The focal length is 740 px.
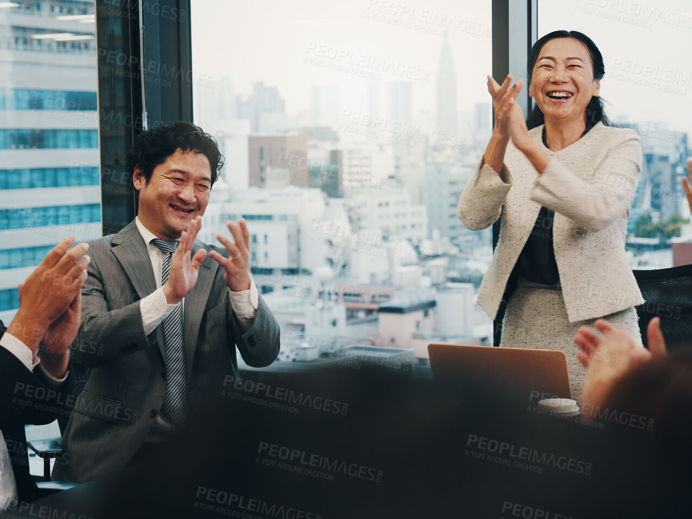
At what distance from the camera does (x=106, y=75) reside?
3479mm

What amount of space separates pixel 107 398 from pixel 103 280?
1.08ft

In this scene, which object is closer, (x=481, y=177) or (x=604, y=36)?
(x=481, y=177)

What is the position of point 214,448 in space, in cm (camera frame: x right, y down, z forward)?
(-10, 15, 60)

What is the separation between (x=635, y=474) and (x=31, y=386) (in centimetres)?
140

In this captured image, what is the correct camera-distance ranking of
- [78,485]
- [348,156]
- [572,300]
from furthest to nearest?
[348,156], [572,300], [78,485]

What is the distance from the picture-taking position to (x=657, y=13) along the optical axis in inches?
99.4

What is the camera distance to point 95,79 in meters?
3.49

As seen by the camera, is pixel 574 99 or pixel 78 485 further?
pixel 574 99

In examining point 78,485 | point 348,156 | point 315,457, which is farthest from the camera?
point 348,156

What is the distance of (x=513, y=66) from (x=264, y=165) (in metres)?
1.16

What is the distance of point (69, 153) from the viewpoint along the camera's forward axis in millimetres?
3456

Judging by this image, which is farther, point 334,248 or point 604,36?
point 334,248

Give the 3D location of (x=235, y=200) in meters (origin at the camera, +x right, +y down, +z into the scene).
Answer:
(-0.50, -0.27, 3.39)

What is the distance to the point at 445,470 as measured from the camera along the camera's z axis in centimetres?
59

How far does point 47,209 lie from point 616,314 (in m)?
2.57

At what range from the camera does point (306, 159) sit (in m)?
3.20

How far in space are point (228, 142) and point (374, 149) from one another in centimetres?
75

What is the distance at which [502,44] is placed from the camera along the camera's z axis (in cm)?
276

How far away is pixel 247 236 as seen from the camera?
6.55 feet

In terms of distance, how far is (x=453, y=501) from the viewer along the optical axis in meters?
0.61

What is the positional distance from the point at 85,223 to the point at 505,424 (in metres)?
3.25

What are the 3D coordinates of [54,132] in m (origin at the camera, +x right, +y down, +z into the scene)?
(-1.31, -0.57, 3.40)
